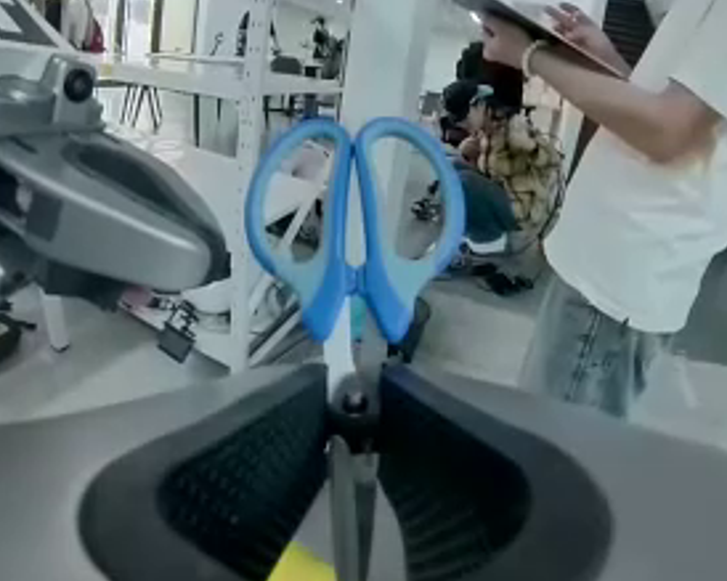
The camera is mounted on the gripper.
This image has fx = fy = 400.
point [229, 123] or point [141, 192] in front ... Point [141, 192].
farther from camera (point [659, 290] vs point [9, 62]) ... Point [659, 290].
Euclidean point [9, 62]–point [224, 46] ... 6.907 m.
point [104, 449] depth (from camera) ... 0.067 m.
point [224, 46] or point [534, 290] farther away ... Point [224, 46].
